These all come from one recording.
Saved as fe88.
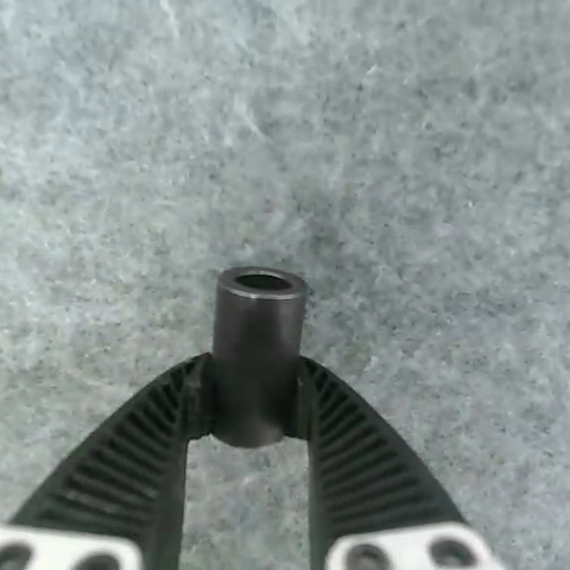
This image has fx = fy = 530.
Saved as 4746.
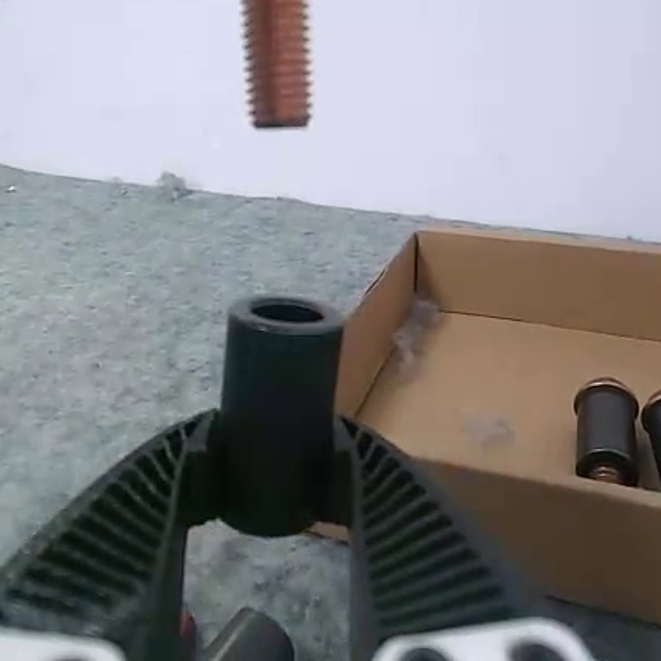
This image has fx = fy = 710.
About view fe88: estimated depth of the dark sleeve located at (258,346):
0.113m
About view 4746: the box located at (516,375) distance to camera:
0.302m
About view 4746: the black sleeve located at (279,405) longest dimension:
0.039m
